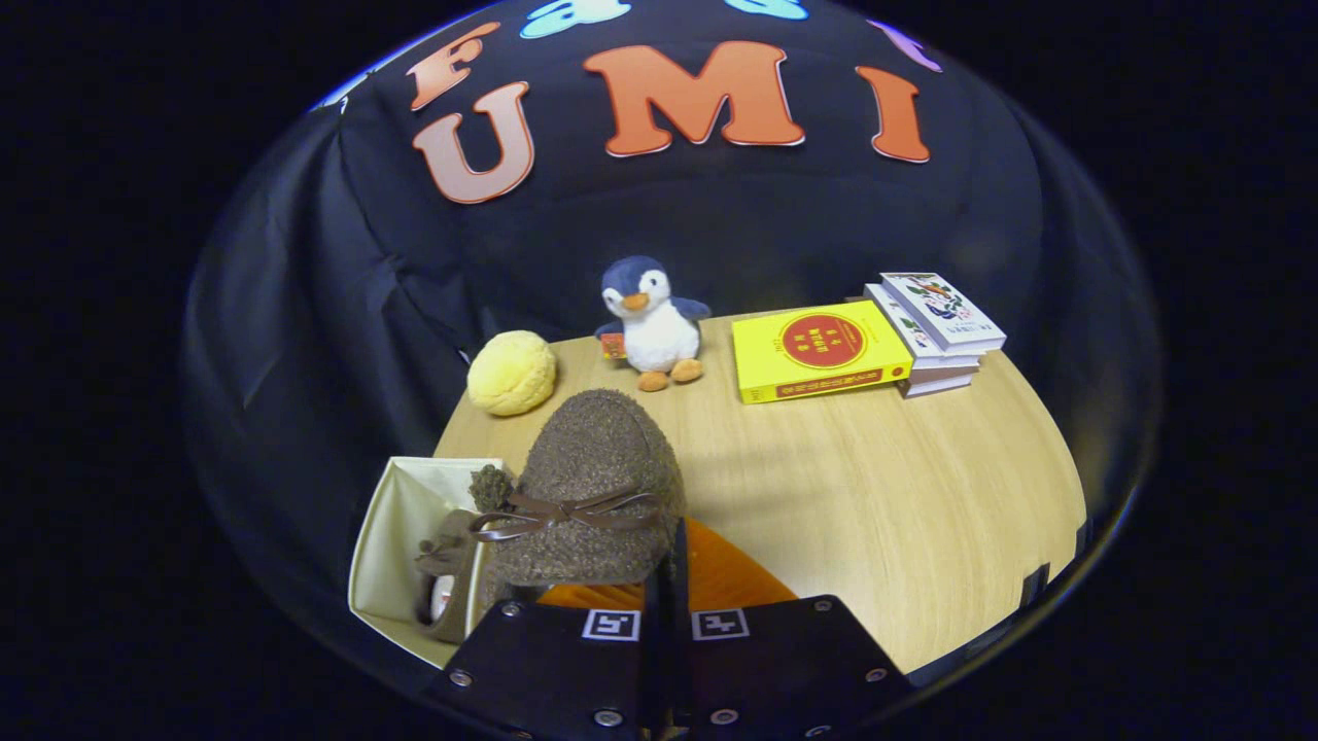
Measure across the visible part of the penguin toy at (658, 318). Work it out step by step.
Physical span ≈ 13.4 cm
Opposite edges: (622, 333), (701, 302)
Span in the image = √((701 - 622)² + (333 - 302)²) = 85 px
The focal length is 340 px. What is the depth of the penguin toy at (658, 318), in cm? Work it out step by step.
Depth = focal length · physical span / span in the image = 340 · 13.4 / 85 = 53.6 cm
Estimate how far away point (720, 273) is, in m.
0.668
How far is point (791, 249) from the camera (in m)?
0.604
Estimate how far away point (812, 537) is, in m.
0.329
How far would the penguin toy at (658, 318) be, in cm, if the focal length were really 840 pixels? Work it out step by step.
Depth = focal length · physical span / span in the image = 840 · 13.4 / 85 = 132.4 cm
